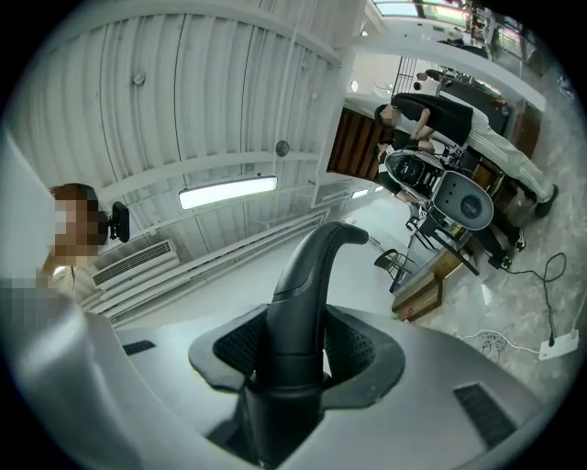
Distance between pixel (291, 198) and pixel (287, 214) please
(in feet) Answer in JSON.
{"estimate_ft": 1.2}
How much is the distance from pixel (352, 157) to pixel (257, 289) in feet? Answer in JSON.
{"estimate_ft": 10.2}
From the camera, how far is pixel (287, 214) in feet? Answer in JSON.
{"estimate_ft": 9.7}
